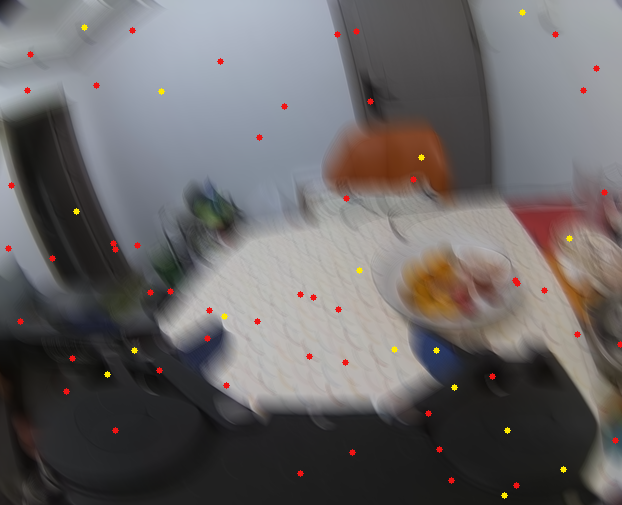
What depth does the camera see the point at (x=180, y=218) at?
201.7 centimeters
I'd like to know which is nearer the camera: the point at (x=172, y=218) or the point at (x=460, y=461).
the point at (x=460, y=461)
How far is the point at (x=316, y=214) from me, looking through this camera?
104.9 centimeters
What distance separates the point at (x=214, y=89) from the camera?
167.0 centimeters
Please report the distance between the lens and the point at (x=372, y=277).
47.7 centimeters
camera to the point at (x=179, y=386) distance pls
6.3 centimeters
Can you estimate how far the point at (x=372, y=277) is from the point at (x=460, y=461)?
44.3 centimeters
